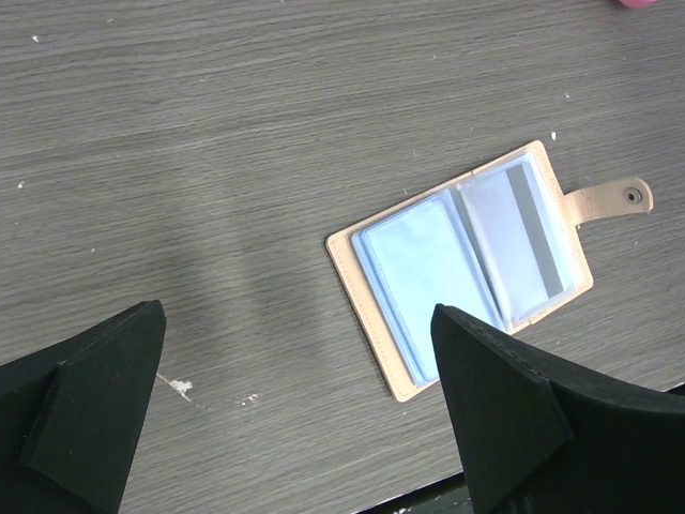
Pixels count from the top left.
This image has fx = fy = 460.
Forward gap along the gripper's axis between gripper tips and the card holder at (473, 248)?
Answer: approximately 3.9 in
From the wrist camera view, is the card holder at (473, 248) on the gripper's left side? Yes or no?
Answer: no
